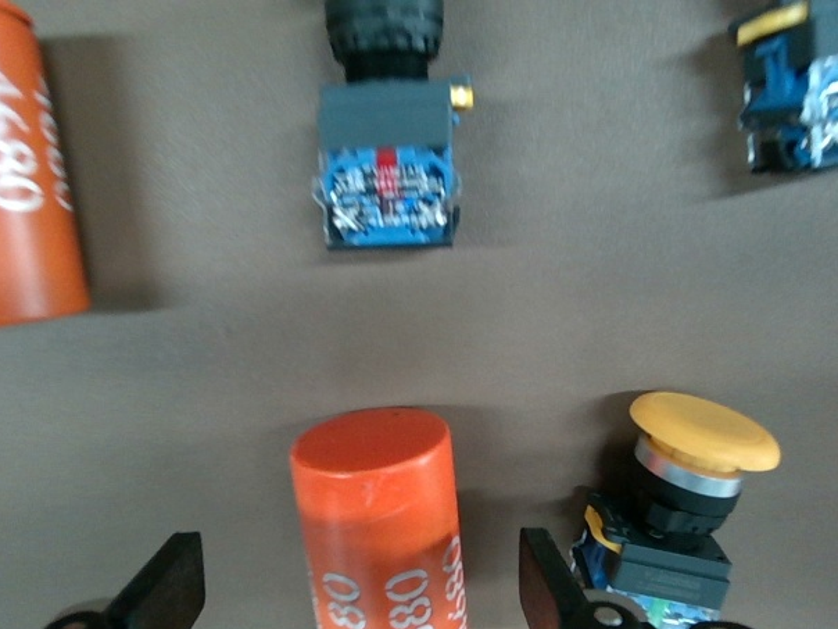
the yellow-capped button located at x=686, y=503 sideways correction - 3.5 in to the right
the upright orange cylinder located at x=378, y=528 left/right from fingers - 0.2 in to the right
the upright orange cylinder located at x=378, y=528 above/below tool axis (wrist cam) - 0.6 in up
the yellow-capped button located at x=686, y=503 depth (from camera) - 5.8 in
